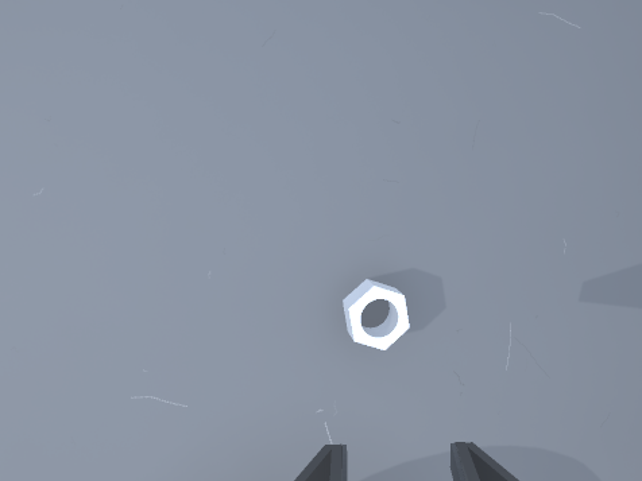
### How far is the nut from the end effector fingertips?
6.3 centimeters

